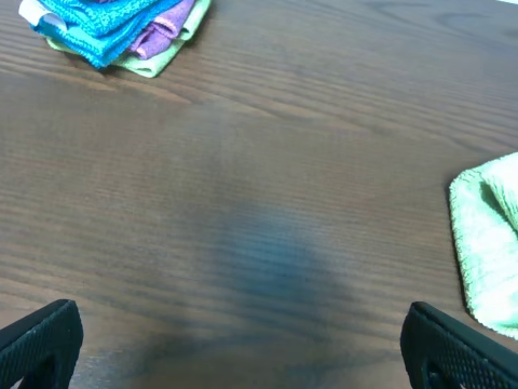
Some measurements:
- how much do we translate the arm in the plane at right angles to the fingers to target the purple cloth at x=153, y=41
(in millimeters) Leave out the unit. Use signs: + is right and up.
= [-72, 59]
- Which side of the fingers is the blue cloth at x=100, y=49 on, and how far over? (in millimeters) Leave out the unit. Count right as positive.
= -103
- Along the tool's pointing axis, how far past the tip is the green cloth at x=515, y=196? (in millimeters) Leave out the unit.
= 161
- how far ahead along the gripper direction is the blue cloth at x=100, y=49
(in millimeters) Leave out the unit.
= 211
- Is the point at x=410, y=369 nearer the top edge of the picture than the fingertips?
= no
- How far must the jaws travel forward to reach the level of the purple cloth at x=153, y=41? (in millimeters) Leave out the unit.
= 251
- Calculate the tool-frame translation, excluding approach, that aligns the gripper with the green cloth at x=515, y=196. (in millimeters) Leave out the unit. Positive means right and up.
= [206, -42]
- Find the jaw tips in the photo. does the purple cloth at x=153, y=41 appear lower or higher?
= higher
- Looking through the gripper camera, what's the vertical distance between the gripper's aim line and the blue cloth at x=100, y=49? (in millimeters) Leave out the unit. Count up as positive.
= 56
